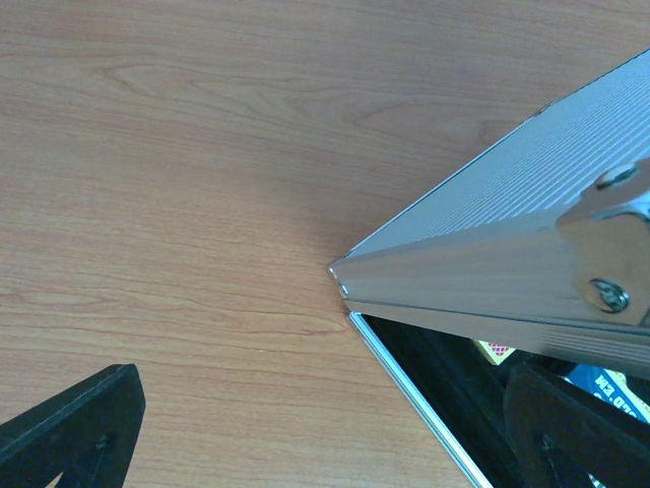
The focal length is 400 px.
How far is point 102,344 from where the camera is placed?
0.262m

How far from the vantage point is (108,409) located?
0.262ft

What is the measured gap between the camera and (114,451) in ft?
0.272

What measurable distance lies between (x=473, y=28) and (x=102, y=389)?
1.322 ft

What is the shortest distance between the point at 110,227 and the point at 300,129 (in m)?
0.160

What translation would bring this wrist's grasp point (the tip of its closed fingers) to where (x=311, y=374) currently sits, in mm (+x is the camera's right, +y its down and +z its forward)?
(-7, 52, 172)

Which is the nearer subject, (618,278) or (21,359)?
(618,278)

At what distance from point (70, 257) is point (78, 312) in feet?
0.130

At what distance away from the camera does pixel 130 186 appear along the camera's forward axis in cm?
29.2

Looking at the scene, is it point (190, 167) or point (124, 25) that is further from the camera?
point (124, 25)

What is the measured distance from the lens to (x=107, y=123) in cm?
30.4

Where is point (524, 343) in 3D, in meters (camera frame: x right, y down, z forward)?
(0.046, 0.022, 0.089)

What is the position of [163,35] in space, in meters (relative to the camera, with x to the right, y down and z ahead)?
(-0.133, -0.177, 0.330)

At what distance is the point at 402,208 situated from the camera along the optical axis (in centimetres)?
30.4

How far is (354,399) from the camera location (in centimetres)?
26.5

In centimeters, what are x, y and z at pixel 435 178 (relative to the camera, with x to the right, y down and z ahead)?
(9.0, -5.4, 31.4)

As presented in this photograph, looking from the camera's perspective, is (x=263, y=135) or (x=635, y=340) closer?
(x=635, y=340)

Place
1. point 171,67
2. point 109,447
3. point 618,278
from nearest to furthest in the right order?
point 618,278 → point 109,447 → point 171,67

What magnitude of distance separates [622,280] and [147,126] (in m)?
0.322

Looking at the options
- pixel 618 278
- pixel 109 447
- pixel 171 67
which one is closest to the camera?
pixel 618 278

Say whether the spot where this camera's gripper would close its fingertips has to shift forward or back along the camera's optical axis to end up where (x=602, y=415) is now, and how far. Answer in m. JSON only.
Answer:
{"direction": "back", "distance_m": 0.028}

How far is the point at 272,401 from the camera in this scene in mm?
261

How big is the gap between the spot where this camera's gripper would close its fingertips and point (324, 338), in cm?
18.1

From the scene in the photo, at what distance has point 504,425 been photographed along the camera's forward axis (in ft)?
0.829

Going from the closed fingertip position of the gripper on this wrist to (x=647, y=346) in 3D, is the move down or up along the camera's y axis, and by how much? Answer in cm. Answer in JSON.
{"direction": "up", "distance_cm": 1.9}

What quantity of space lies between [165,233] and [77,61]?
0.546 ft

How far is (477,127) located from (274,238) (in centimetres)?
19.3
